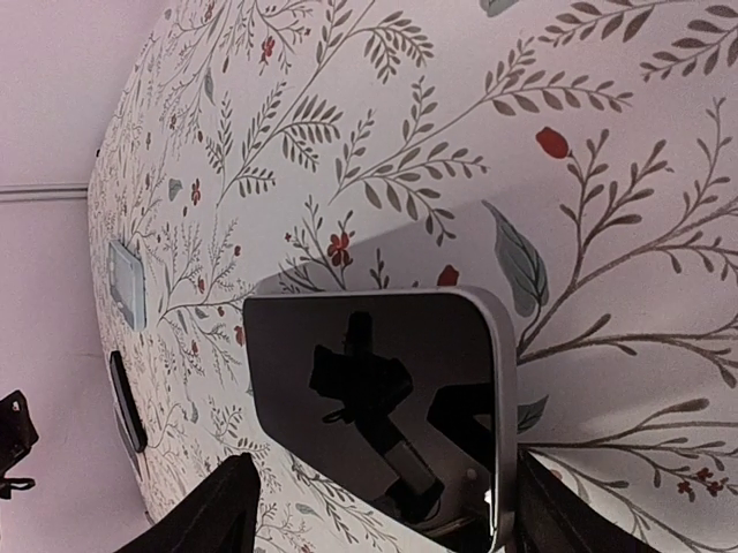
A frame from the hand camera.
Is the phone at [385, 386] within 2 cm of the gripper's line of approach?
yep
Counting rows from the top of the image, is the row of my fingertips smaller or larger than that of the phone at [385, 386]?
larger
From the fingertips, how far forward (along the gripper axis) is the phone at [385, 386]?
about 2.7 cm
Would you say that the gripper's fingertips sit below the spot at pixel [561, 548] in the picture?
nope
